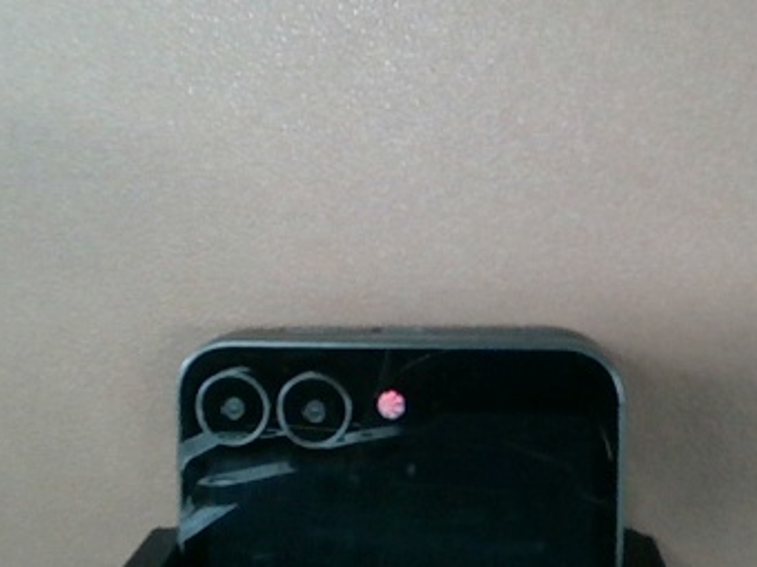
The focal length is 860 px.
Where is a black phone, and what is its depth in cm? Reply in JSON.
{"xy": [404, 523], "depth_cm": 14.1}
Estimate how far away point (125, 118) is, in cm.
15.5
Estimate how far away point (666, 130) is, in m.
0.15
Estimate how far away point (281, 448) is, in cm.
14.2
